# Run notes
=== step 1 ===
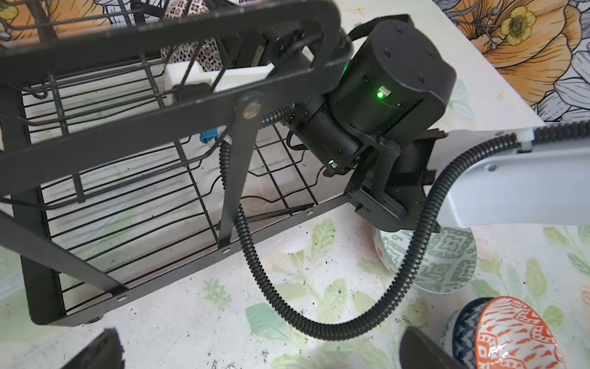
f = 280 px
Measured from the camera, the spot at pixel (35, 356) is 0.233 meters away.
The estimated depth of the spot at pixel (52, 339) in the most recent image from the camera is 0.241 meters.
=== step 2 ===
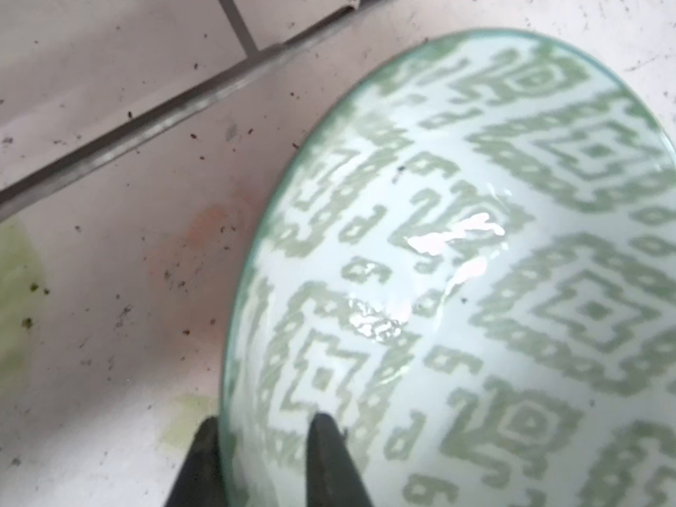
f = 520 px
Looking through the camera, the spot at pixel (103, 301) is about 0.123 meters away.
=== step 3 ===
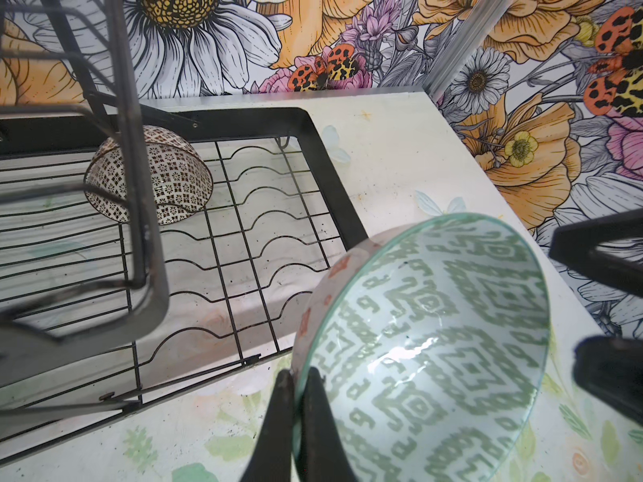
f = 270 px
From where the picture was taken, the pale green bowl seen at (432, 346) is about 0.153 meters away.
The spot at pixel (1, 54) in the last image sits 0.272 meters from the camera.
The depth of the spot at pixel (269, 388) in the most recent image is 0.284 meters.
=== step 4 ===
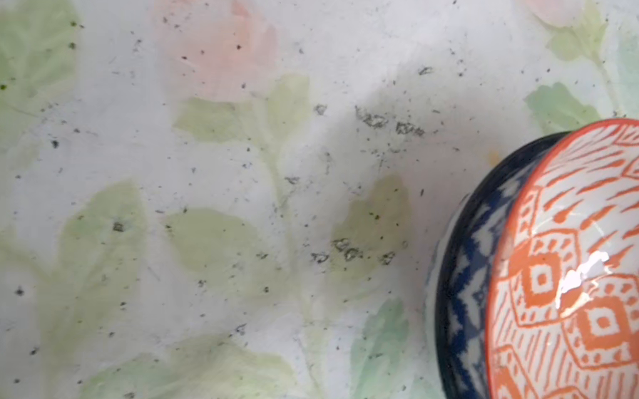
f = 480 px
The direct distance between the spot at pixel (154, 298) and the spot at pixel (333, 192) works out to 0.076 meters.
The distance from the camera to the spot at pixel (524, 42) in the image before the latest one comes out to 0.531 meters.
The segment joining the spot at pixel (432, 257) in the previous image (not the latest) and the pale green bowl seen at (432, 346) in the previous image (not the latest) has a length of 0.050 meters.
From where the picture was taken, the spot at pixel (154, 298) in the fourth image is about 0.175 meters away.
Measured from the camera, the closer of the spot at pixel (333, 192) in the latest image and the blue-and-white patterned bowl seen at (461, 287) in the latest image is the blue-and-white patterned bowl seen at (461, 287) in the latest image.
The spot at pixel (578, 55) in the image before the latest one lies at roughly 0.478 meters from the camera.
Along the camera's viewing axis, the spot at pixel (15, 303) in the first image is 0.242 meters out.
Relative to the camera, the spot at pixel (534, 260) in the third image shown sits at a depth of 0.119 meters.
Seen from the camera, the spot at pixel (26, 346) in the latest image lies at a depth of 0.164 meters.
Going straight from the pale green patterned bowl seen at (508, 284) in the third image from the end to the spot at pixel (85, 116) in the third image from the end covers 0.113 meters.
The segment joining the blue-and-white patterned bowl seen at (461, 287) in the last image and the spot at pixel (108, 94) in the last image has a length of 0.137 meters.
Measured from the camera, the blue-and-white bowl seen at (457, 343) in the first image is 0.295 meters away.
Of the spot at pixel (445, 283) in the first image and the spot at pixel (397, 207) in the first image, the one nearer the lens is the spot at pixel (397, 207) in the first image.
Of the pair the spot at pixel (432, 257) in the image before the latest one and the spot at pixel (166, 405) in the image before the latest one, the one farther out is the spot at pixel (166, 405) in the image before the latest one.
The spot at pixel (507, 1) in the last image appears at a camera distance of 0.224 meters.
